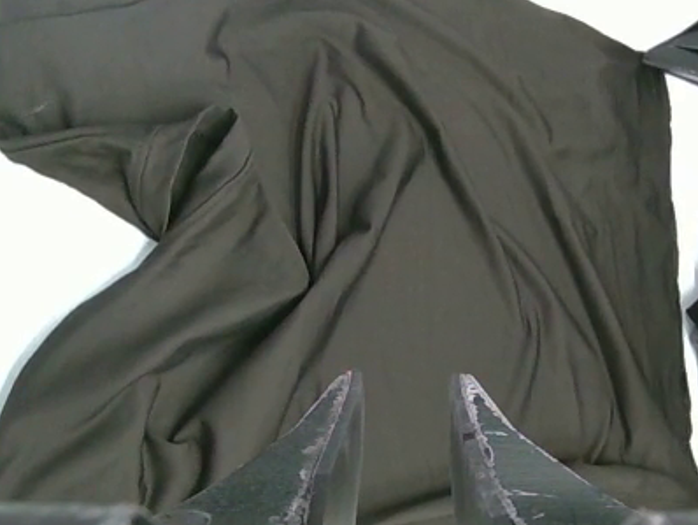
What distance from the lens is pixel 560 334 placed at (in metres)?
0.545

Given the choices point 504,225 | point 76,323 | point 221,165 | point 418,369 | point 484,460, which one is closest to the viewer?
point 484,460

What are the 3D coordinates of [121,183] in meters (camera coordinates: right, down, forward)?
(-0.124, -0.043, 0.393)

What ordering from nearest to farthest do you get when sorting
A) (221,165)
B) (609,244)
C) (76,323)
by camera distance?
(76,323)
(221,165)
(609,244)

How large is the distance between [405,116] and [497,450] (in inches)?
16.82

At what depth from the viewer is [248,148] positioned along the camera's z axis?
42.6 cm

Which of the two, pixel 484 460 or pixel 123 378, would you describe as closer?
pixel 484 460

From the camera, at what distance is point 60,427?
35.5cm

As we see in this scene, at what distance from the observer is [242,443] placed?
39.6cm

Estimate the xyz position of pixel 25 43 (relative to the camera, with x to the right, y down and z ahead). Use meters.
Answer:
(-0.170, -0.115, 0.384)

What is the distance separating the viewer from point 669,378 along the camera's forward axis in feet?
1.973

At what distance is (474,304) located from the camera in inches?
20.02

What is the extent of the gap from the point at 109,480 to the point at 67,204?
0.149m

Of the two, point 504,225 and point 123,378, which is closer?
point 123,378

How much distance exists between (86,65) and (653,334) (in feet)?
1.638

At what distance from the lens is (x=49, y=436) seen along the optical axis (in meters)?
0.352

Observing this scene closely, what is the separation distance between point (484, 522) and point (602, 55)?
61.8 cm

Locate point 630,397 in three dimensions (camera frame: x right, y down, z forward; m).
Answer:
(0.243, 0.116, 0.565)

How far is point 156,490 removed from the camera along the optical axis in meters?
0.381

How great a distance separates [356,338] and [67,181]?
0.640 ft

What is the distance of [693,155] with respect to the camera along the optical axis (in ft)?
2.217

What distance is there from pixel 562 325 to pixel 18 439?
0.394 meters
